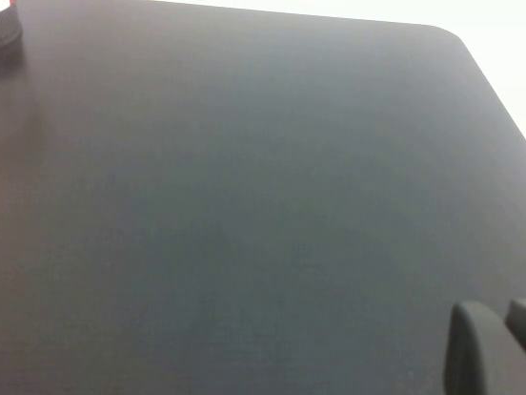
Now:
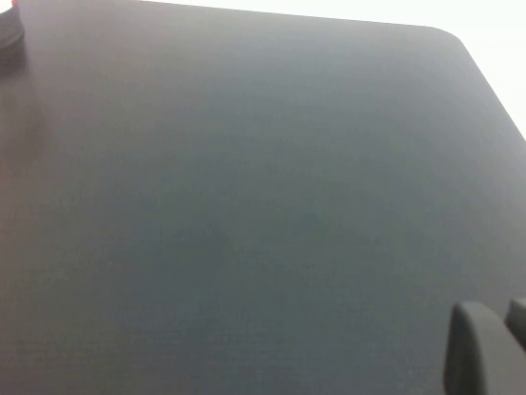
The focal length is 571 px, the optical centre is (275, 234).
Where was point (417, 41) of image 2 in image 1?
[418, 39]
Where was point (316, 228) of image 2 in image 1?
[316, 227]
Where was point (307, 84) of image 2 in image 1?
[307, 82]
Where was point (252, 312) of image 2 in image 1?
[251, 312]
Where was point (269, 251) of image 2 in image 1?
[268, 250]
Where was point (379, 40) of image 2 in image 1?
[379, 38]
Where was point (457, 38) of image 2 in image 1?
[457, 37]
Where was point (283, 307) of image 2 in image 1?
[283, 307]
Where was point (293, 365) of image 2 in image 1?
[292, 366]
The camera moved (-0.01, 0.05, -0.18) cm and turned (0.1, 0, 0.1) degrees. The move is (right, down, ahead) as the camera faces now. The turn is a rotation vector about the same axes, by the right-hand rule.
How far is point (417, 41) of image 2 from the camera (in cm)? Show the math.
In image 1: (418, 39)
Lens distortion: small
Corrected for the turn = (418, 39) rotated by (-0.1, 0, -0.1) degrees = (418, 40)
Shift in x = 418 - 417 = 1 px, too small to triangulate
Depth by eye ~ 58.2 cm
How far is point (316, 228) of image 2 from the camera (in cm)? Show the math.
In image 1: (316, 227)
Lens distortion: small
Corrected for the turn = (316, 227) rotated by (-0.1, 0, -0.1) degrees = (316, 228)
Shift in x = 316 - 316 = 0 px, too small to triangulate
Depth by eye ~ 33.4 cm
